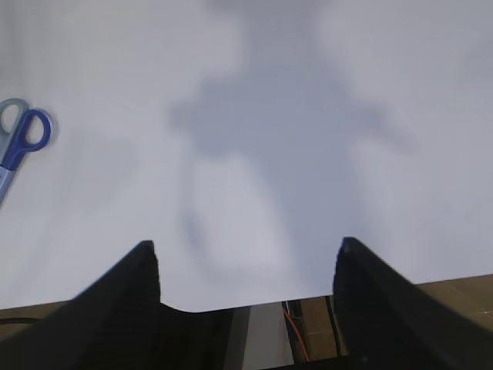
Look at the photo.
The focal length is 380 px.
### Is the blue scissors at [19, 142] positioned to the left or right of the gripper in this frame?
left

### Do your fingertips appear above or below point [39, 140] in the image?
below

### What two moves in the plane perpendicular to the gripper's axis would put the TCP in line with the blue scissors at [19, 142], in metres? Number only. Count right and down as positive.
(-0.181, 0.035)

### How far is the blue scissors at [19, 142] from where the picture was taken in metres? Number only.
0.313

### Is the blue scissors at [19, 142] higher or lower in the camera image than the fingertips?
higher

